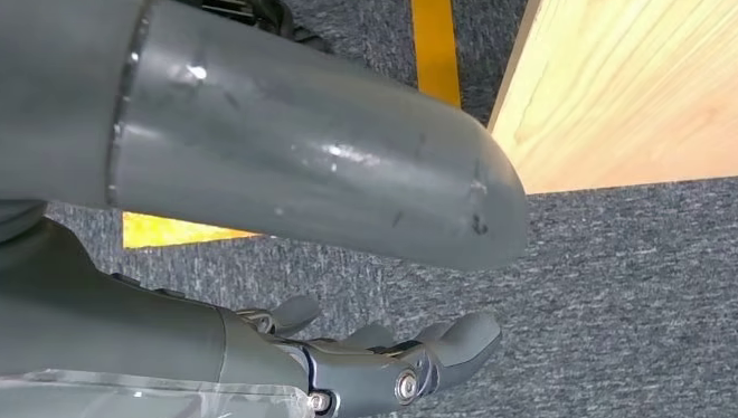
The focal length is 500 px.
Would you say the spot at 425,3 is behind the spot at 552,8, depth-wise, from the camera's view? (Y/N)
Y.
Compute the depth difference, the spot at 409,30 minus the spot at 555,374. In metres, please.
0.120
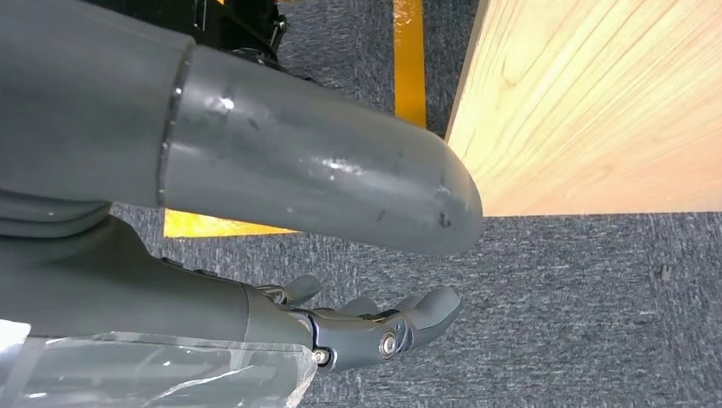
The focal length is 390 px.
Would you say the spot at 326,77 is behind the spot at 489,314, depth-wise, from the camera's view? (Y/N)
Y.
